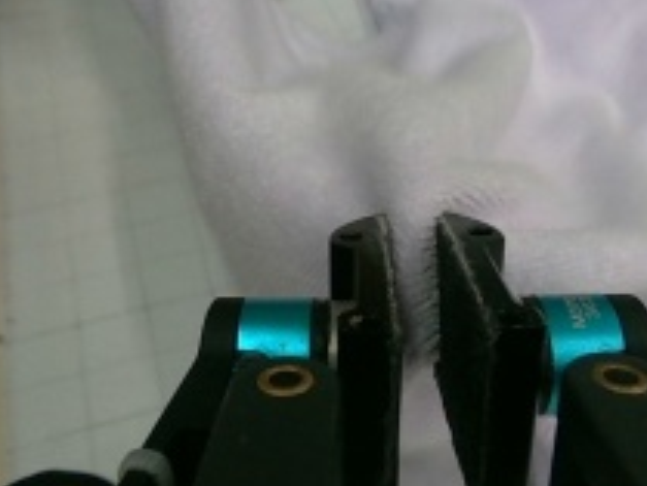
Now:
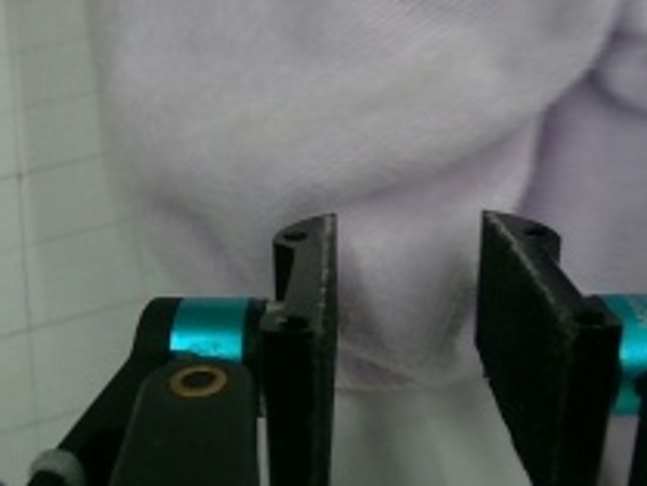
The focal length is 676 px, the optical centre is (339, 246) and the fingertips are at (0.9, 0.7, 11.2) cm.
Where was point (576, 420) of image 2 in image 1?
[499, 419]
